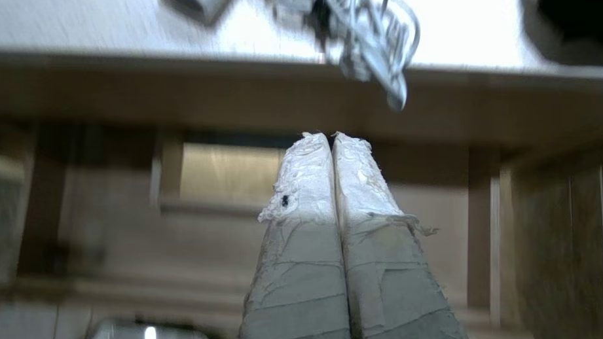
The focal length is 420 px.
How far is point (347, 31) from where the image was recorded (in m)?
0.35

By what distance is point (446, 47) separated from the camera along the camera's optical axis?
0.38 metres

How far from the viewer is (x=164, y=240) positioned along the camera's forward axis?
890 millimetres

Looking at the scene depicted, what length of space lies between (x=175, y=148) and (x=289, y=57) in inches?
21.86

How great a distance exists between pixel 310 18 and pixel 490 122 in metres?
0.30

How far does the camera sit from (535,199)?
840 millimetres

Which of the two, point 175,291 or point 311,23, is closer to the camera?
point 311,23

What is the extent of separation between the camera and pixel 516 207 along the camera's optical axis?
2.973ft

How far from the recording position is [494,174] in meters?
0.80

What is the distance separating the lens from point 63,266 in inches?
35.02

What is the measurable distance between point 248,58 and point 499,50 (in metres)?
0.23

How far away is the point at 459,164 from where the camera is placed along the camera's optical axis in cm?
90.7

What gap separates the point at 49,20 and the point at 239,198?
560 mm

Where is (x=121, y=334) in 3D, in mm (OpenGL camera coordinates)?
(-382, -348, -878)

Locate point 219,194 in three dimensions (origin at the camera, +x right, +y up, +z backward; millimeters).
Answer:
(-178, -53, -911)

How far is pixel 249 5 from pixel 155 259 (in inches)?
25.82

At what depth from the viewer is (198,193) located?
0.91 metres

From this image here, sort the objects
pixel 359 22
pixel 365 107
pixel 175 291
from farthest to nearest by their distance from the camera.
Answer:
pixel 175 291 > pixel 365 107 > pixel 359 22

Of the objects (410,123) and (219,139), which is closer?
(410,123)

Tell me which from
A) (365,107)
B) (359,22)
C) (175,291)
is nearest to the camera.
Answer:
(359,22)

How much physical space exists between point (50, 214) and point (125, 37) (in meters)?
0.63

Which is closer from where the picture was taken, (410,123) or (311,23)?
(311,23)

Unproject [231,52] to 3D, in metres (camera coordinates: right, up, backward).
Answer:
(-0.064, 0.107, -0.385)
